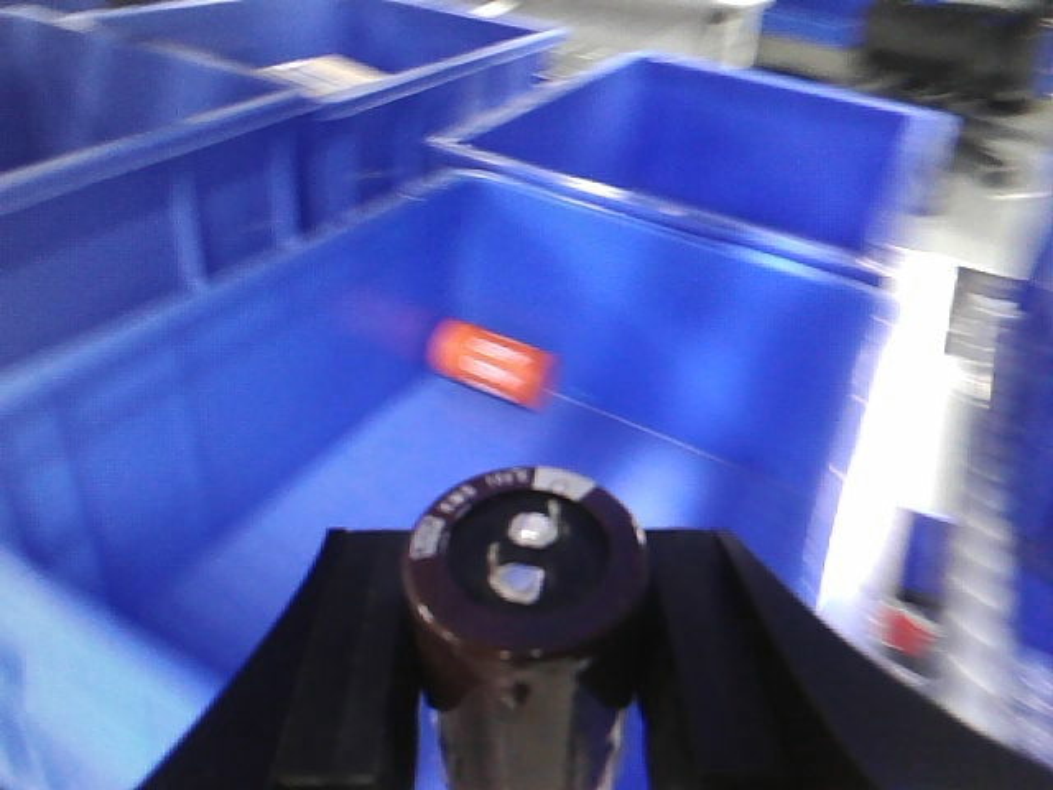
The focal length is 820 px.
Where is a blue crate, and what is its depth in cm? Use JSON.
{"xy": [783, 165], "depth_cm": 91.4}
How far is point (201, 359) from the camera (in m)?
0.400
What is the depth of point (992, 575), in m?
0.515
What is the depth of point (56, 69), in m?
0.698
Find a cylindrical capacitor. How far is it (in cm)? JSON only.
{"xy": [524, 571], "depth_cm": 9.9}
